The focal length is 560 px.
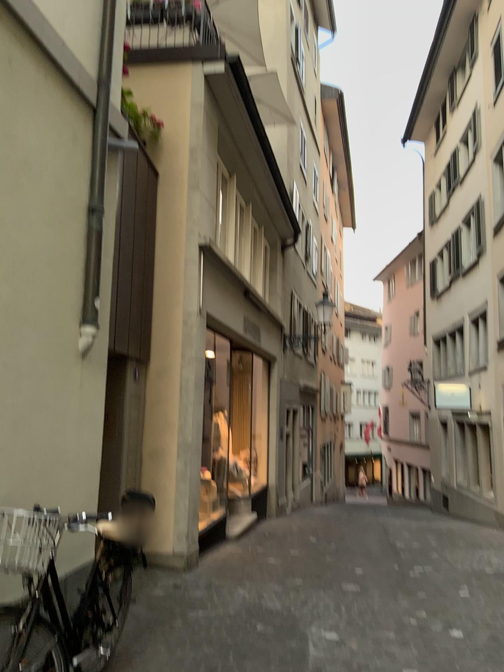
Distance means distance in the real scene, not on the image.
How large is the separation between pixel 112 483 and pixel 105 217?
199 cm

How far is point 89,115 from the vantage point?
3990 millimetres

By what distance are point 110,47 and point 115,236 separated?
136 cm

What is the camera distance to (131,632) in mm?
4168

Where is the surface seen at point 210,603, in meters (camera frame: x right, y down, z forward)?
(-0.37, 2.31, 4.80)

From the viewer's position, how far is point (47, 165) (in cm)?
341

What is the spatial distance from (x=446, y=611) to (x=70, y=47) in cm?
528

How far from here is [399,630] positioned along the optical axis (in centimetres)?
451

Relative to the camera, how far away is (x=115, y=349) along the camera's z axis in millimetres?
4262

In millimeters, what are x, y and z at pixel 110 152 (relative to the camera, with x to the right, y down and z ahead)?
(-1037, -1321, 4082)

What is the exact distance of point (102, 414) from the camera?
13.6ft

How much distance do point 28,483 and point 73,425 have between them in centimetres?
60

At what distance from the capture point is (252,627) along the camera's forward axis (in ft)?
14.5

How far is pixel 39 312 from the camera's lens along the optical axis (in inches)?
130

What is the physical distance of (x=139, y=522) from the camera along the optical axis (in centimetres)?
394

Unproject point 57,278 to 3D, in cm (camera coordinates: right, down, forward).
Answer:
(-123, -35, 354)
